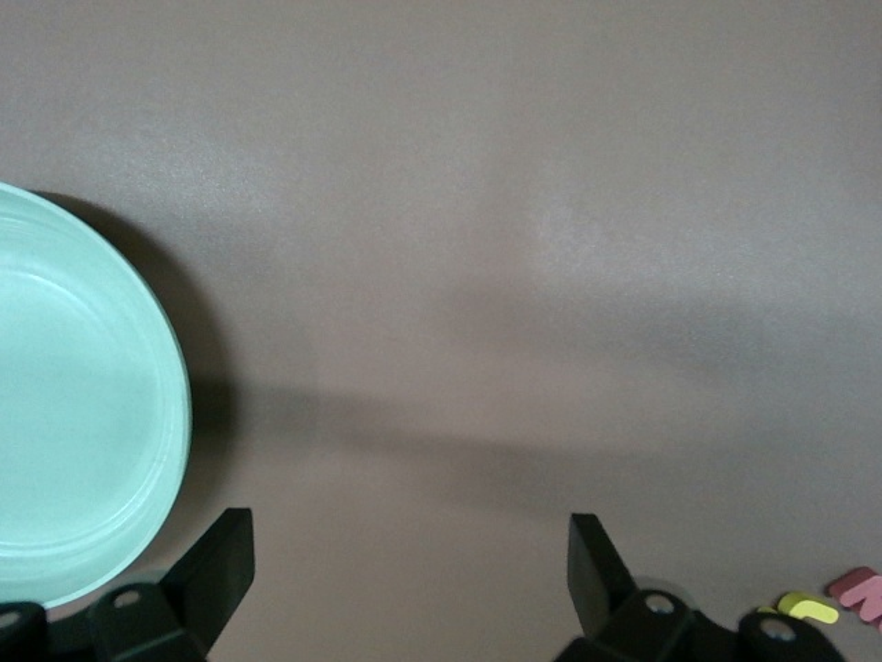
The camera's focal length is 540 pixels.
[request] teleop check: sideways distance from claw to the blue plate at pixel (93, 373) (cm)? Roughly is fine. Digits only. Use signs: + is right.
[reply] -16
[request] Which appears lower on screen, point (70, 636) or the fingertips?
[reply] point (70, 636)
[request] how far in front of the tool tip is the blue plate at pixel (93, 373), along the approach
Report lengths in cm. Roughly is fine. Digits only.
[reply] 9
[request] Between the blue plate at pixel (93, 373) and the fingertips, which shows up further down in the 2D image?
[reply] the fingertips
